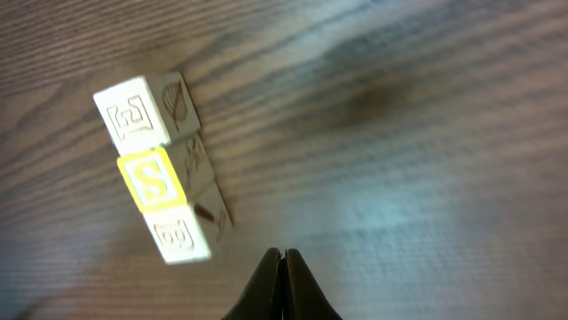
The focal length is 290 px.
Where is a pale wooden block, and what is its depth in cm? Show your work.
Position in the image: (145, 106)
Edge pixels: (107, 127), (189, 96)
Span in pixels = √((189 - 107)² + (127 - 96)²) = 88 px
Physical span ≈ 4.0 cm
Depth = focal length · physical span / span in pixels = 290 · 4.0 / 88 = 13.2 cm
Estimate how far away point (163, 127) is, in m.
0.126
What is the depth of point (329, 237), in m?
0.158
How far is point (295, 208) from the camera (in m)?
0.157
